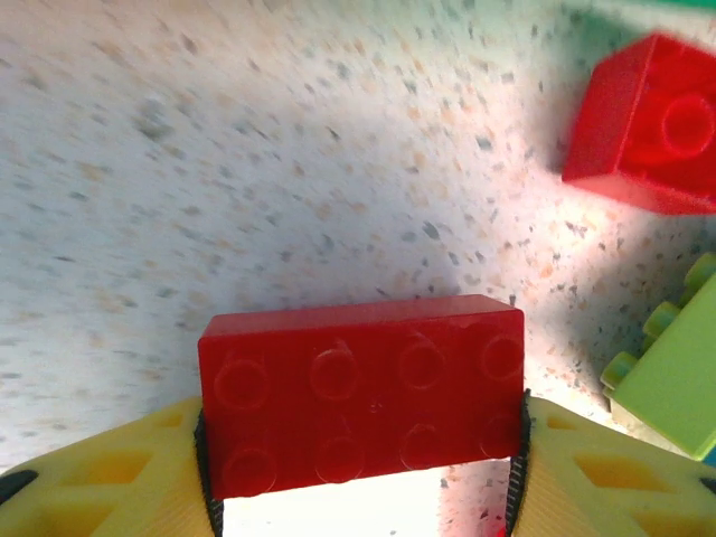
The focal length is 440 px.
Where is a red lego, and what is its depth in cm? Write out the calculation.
Pixel: (341, 394)
Opposite edges: (204, 408), (522, 382)
Size in pixels = √((522 − 204)² + (408 − 382)²) = 319 px
True size ≈ 6.2 cm
Depth = focal length × true size / size in pixels = 440 × 6.2 / 319 = 8.6 cm
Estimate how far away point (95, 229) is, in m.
0.102
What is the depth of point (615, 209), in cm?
11.8
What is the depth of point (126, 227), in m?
0.103
